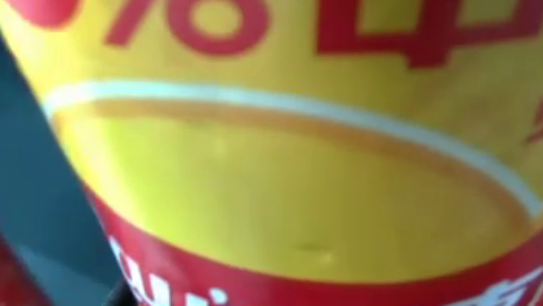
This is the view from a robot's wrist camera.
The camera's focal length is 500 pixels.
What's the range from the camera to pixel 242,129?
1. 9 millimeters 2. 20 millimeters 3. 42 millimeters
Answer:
3. 42 millimeters
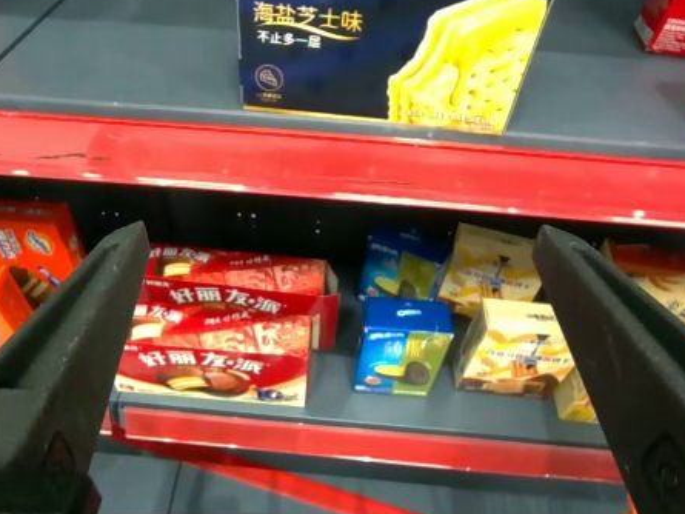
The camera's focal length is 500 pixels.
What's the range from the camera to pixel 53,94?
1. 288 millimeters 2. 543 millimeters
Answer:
1. 288 millimeters
